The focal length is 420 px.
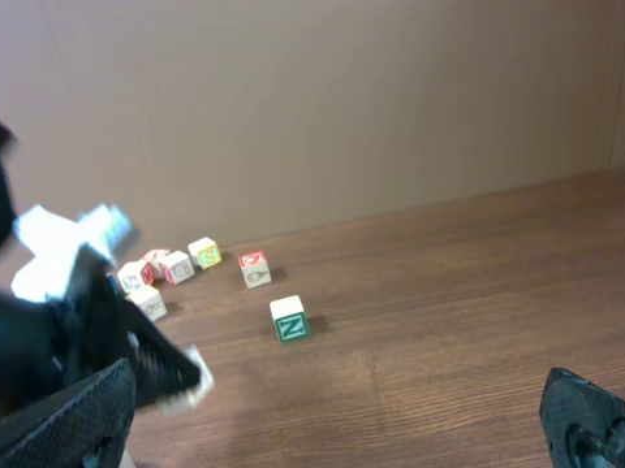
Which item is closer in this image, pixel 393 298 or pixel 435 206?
pixel 393 298

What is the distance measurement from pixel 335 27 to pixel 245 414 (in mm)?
453

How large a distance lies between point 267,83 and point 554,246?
405mm

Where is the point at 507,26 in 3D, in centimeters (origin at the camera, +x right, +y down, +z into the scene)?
(25.7, -27.4, 53.8)

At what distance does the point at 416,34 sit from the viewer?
1.760 ft

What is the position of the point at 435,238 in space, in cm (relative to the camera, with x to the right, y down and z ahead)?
(16.0, 0.6, 53.9)

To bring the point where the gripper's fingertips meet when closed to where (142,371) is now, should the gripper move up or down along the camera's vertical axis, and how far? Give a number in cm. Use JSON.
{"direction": "down", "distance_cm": 4.1}

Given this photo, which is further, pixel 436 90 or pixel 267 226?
pixel 267 226

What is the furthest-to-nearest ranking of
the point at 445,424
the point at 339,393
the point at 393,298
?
the point at 393,298 → the point at 339,393 → the point at 445,424

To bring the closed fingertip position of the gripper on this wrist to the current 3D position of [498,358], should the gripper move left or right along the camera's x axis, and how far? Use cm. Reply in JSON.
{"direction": "right", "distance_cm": 14.6}

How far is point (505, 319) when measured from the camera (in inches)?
14.75

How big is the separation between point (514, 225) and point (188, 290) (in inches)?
16.73

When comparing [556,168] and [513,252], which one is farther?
[556,168]

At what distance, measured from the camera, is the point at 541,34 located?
1.790 feet

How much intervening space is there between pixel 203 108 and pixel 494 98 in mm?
399

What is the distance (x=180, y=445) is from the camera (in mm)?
324

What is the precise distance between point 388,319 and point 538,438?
170 millimetres

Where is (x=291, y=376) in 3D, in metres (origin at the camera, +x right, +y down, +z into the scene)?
(-0.018, 0.123, 0.367)

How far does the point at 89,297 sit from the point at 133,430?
18.3 centimetres

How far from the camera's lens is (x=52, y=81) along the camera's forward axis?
0.535 metres

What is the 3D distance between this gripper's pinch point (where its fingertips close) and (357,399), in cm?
25.4

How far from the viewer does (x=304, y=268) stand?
533 mm

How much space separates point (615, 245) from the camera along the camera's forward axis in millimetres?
448

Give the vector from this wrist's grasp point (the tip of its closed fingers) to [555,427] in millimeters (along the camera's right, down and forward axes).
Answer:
(46, 6, -9)

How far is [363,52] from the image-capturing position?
542 mm

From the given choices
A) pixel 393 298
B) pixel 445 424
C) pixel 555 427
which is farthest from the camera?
pixel 393 298

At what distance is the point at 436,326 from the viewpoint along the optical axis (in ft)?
1.262
